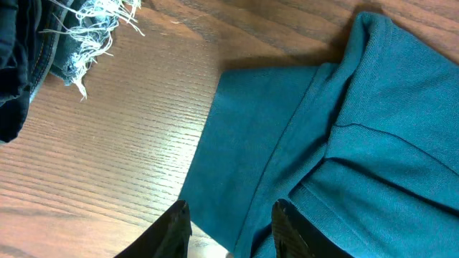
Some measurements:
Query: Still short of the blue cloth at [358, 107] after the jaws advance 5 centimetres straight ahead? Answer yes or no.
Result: yes
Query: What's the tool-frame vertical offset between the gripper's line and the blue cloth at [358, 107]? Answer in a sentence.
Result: The up/down move of the end effector in its own frame that lines it up with the blue cloth at [358, 107] is 0.5 centimetres up.
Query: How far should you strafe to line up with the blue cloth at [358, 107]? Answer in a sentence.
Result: The left-right offset of the blue cloth at [358, 107] with respect to the end effector is 10.4 centimetres to the right.
